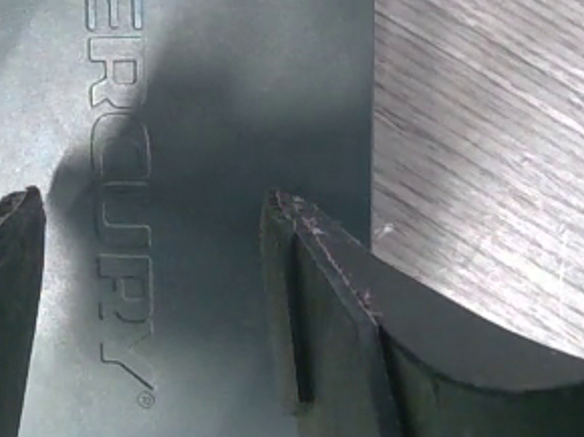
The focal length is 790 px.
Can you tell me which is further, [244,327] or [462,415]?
[244,327]

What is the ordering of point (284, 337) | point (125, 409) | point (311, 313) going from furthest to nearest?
point (125, 409) > point (284, 337) > point (311, 313)

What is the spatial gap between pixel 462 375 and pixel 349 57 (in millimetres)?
88

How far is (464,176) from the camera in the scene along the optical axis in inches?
6.96

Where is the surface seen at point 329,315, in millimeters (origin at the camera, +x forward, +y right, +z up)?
(107, 4, -12)

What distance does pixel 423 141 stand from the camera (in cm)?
17.6

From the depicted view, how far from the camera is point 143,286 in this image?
0.16 meters

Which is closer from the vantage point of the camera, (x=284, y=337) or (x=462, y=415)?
(x=462, y=415)

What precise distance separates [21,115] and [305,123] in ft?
0.18

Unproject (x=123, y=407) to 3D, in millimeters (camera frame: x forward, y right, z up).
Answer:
(165, -35, -39)

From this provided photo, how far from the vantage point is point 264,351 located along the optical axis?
0.16 meters

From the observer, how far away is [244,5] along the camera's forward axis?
145mm

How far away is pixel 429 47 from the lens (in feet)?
0.56

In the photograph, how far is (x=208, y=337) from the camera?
0.529ft

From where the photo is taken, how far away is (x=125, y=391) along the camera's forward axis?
16.5cm

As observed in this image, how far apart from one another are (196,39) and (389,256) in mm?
68

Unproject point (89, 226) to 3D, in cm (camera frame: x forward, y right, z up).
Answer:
(15.6, -4.1, -0.2)

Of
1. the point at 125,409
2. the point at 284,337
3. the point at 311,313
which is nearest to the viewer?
the point at 311,313

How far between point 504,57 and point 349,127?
4.2 centimetres

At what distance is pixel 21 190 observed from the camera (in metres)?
0.14

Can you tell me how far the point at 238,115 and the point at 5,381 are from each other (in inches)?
2.53

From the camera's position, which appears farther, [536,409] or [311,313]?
[311,313]

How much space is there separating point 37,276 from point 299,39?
6.5 cm
